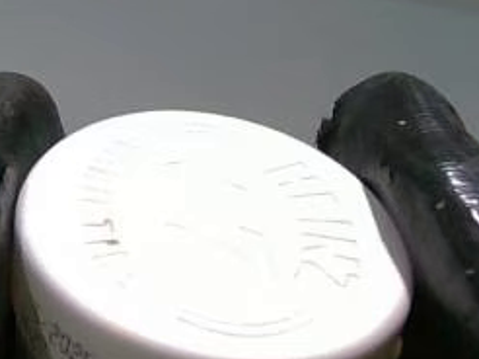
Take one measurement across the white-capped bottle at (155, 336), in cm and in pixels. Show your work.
True size: about 3.1 cm
Opposite edges: (20, 328), (393, 352)
Size in the image = sqrt((393 - 20)^2 + (352 - 328)^2) = 374 px
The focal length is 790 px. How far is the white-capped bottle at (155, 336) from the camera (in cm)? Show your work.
Depth = focal length * true size / size in the image = 790 * 3.1 / 374 = 6.5 cm
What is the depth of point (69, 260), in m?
0.064
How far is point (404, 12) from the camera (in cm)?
23.1
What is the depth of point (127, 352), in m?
0.059
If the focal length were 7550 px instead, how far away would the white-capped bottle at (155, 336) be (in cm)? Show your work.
Depth = focal length * true size / size in the image = 7550 * 3.1 / 374 = 62.6 cm
